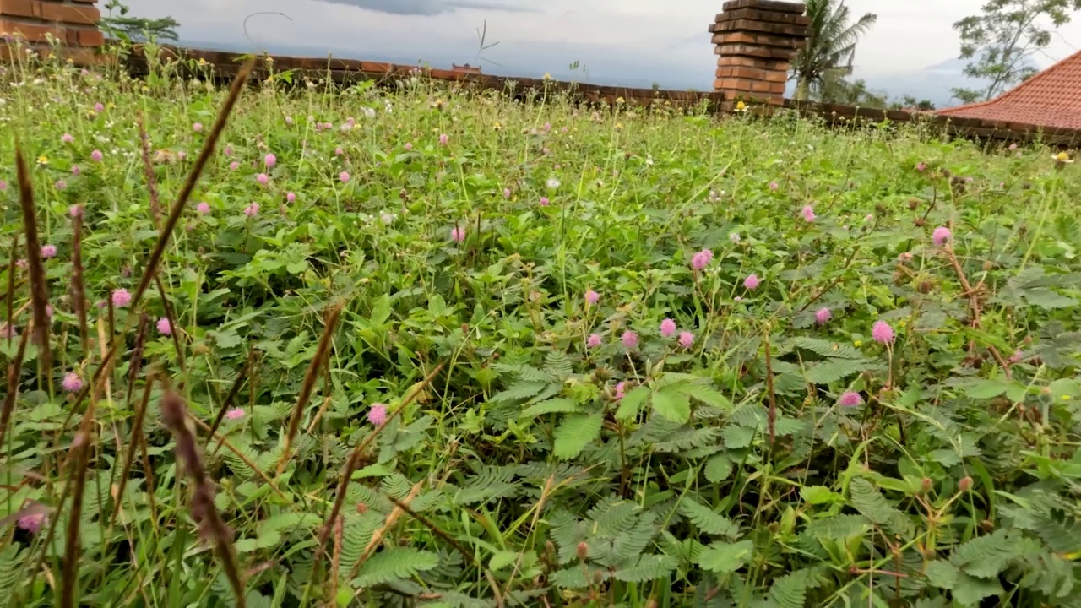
Prompt: What's the distance to the spot at pixel 913,442 from the camera position?
Response: About 50.1 cm.

Prompt: Give me the direct distance from the fern-like leaf located at 394,566 to the spot at pixel 982,448.
Response: I'd say 38.7 cm.

Prompt: Give an estimate of the distance between the spot at pixel 1004,478 and the spot at pixel 665,439.
Response: Roughly 21.7 cm in a straight line.

Prompt: The fern-like leaf located at 394,566 is how far from the camera?
Response: Roughly 41.6 cm.

Prompt: distance from camera to the spot at pixel 665,439?
Response: Maybe 49.0 cm.

Prompt: Let me know the depth of the spot at pixel 982,448.
Response: The depth is 49.1 cm.

Prompt: What distance is the spot at pixel 1004,478 from the camera at?
Response: It's 47.4 cm away.

